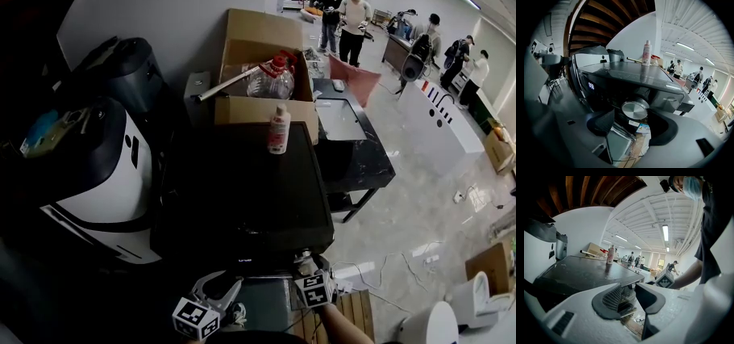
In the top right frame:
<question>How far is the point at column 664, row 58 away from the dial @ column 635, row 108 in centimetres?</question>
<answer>598.9 centimeters.</answer>
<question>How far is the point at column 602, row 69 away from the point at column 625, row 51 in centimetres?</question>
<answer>153.4 centimeters.</answer>
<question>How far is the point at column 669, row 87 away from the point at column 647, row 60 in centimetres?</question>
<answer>36.0 centimeters.</answer>
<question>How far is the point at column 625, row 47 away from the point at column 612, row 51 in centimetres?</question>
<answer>55.5 centimeters.</answer>
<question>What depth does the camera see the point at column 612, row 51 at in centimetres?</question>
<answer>101.8 centimeters.</answer>
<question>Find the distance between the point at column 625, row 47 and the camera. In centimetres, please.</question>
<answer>133.4 centimeters.</answer>
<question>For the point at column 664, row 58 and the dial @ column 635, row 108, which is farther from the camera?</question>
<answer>The point at column 664, row 58.</answer>
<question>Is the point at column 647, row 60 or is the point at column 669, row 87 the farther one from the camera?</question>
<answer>The point at column 647, row 60.</answer>
